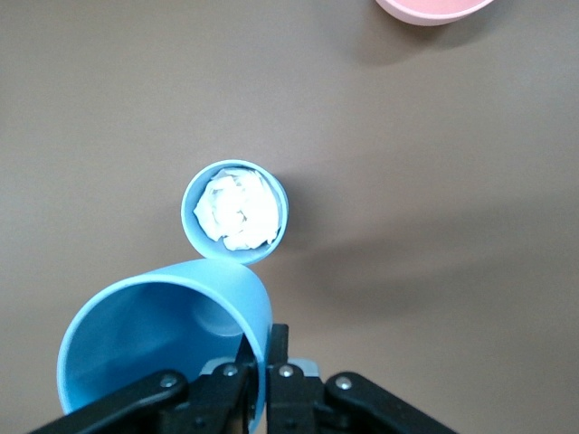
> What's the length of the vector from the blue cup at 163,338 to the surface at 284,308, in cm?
20.1 cm
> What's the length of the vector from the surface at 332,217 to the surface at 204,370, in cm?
24.7 cm
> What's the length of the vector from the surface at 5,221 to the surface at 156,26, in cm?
26.9 cm
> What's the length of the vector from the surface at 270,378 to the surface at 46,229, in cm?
37.8 cm
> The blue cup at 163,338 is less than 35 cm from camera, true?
yes
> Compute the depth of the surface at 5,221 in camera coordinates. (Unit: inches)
15.1 in
